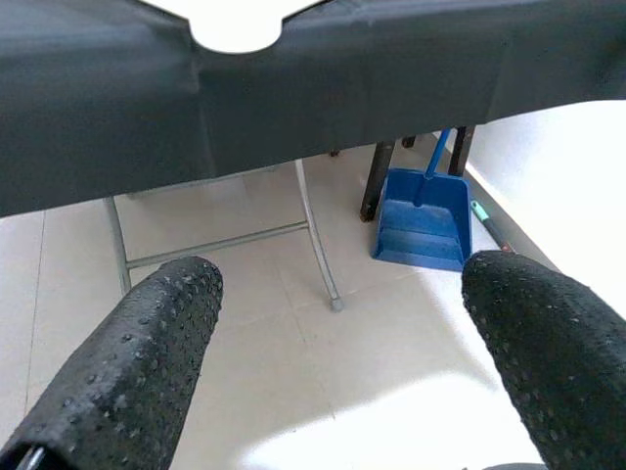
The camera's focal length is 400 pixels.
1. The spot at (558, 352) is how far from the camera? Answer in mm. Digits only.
67
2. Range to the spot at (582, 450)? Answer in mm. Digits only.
61
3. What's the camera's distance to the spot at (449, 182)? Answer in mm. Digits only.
1172
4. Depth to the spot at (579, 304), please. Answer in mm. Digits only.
73
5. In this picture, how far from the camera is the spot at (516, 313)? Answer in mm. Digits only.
78
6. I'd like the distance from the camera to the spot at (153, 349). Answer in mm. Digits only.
64
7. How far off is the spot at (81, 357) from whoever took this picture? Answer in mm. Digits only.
61
